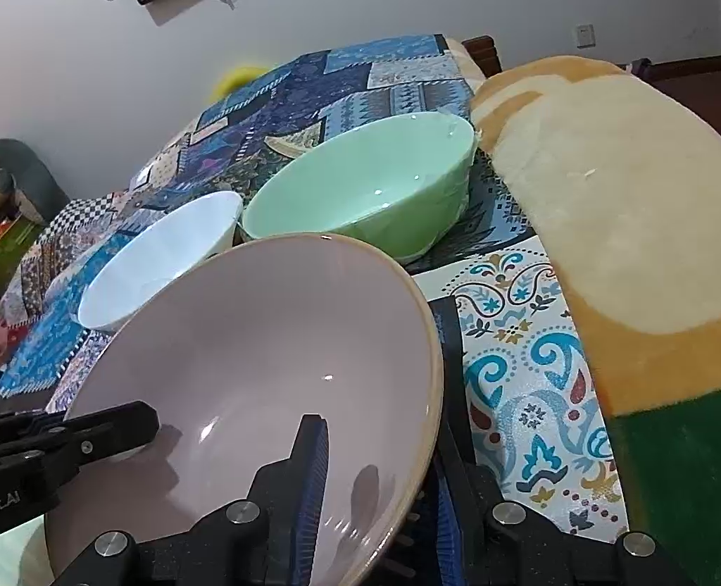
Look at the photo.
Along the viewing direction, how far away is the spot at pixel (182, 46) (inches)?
50.0 in

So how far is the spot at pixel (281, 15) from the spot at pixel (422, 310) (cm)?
150.5 cm

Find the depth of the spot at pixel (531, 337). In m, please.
0.151 m

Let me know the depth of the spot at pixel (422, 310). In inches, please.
4.7 in

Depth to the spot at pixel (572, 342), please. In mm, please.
140 mm

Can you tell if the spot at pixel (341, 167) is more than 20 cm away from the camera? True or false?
true

